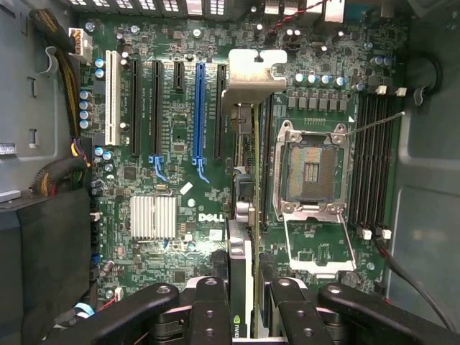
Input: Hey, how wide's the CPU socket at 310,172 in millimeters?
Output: 77
